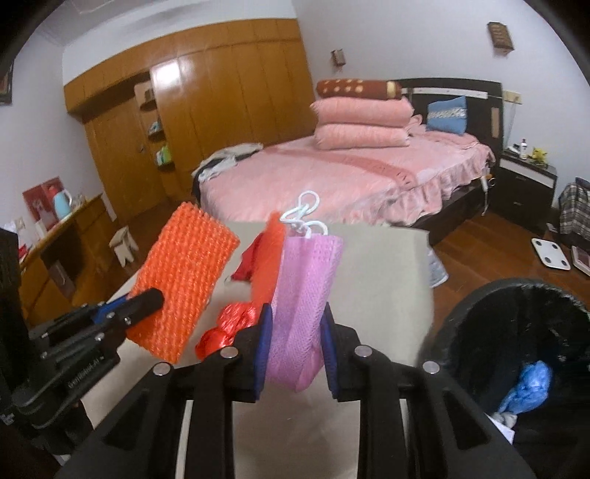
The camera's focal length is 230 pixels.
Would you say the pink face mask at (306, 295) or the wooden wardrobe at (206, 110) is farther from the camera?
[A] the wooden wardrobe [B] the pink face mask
A
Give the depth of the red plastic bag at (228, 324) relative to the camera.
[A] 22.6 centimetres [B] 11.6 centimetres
A
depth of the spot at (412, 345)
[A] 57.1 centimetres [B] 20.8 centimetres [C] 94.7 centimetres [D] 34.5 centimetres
B
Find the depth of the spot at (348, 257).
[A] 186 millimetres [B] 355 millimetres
B
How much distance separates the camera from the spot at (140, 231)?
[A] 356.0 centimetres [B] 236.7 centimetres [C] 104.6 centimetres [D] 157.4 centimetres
B
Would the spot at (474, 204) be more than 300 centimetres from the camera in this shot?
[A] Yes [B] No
B
